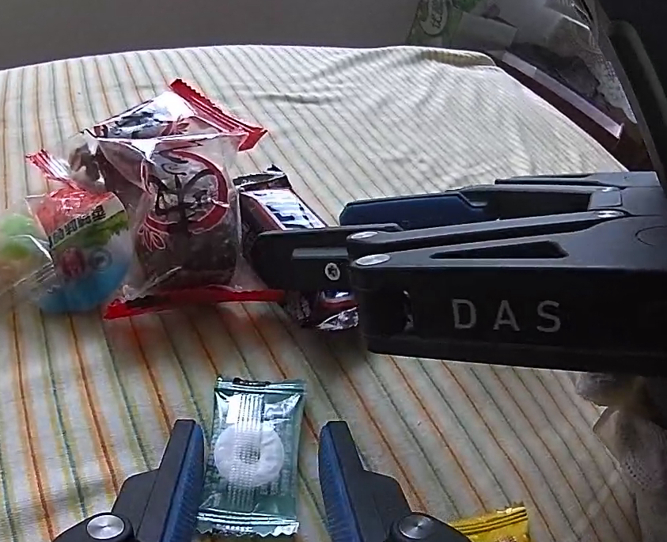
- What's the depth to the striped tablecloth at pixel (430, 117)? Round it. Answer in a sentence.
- It's 0.33 m away.
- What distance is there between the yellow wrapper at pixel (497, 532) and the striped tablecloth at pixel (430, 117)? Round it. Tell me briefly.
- About 0.28 m apart.
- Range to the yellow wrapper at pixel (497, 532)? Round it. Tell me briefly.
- Looks like 0.12 m.
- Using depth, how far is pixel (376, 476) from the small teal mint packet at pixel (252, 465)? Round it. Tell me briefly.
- roughly 0.04 m
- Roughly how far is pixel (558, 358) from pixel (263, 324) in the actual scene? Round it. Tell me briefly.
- Close to 0.10 m.
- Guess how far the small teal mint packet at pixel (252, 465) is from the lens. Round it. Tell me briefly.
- Around 0.11 m.
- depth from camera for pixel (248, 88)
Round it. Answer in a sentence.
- The depth is 0.28 m.
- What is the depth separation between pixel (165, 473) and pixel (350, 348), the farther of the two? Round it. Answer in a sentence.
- It's 0.07 m deeper.
